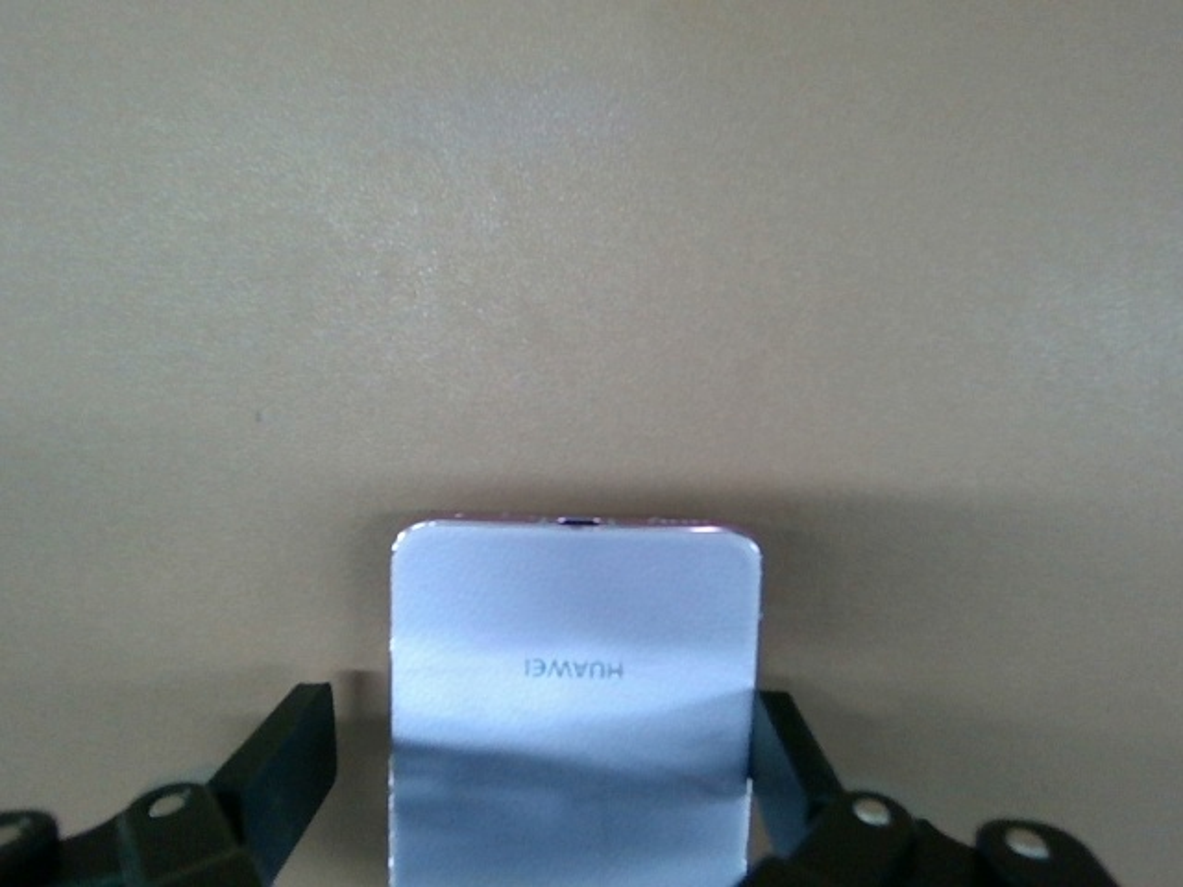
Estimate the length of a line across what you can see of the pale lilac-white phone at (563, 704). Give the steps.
Real span ≈ 7.0 cm
Edges: (390, 704), (753, 704)
Span in the image = 753 - 390 = 363 px
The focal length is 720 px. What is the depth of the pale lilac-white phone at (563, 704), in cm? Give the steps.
Distance from the camera = focal length · real span / span in the image = 720 · 7.0 / 363 = 13.9 cm
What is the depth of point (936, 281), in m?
0.16
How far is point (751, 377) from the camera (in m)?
0.16
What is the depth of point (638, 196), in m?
0.15
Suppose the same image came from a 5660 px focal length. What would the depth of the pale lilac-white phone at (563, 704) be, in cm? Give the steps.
Distance from the camera = focal length · real span / span in the image = 5660 · 7.0 / 363 = 109.1 cm
